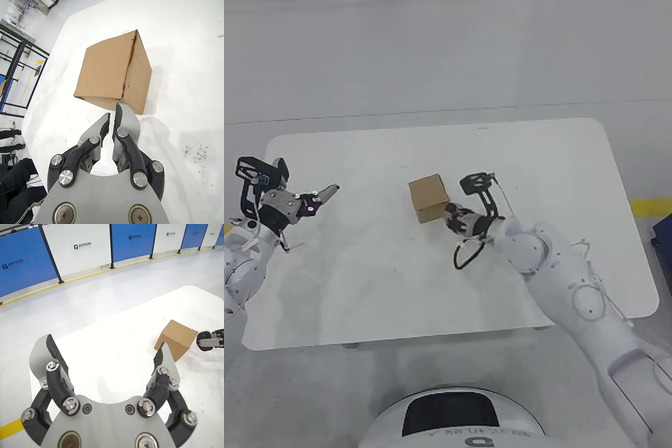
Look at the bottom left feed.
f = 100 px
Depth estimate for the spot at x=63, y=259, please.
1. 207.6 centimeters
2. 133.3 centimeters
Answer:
1
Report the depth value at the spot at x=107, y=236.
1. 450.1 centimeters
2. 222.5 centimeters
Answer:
2
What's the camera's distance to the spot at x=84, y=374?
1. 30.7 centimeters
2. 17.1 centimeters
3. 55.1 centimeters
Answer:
1
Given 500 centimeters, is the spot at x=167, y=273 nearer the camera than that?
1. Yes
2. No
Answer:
1
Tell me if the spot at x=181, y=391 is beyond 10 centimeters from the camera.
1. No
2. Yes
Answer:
2
